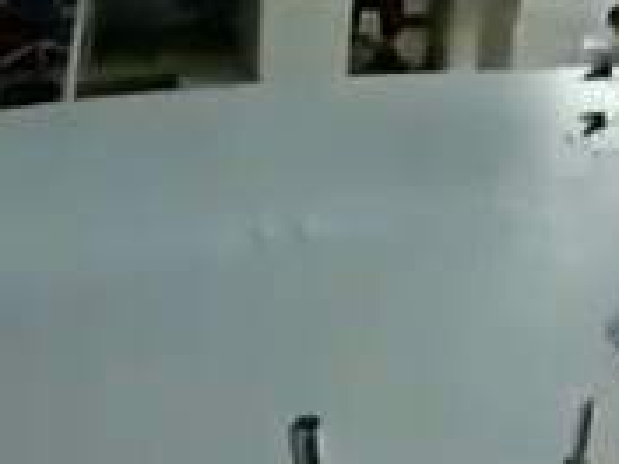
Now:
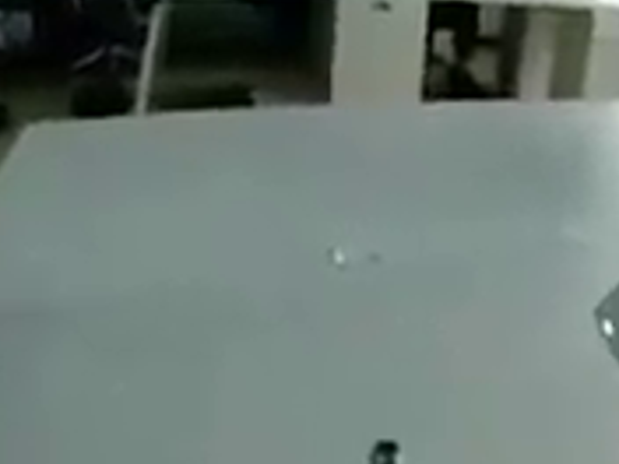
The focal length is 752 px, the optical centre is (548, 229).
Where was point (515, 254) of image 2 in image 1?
[440, 224]
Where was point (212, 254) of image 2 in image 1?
[132, 237]
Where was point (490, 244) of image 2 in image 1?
[415, 214]
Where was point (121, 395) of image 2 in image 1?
[41, 385]
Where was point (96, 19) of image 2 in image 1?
[24, 14]
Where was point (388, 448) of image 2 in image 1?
[310, 423]
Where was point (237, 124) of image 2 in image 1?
[164, 108]
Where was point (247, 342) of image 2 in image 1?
[168, 324]
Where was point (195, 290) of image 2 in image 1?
[115, 273]
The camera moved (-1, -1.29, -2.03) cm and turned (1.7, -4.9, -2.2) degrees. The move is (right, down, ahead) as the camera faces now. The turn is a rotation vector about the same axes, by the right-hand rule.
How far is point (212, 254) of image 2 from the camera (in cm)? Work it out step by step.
Match in image 1: (132, 237)
Lens distortion: too large to triangulate
Depth by eye ~ 73.9 cm
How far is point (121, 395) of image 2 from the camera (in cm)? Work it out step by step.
Match in image 1: (41, 385)
Lens distortion: too large to triangulate
Depth by eye ~ 50.9 cm
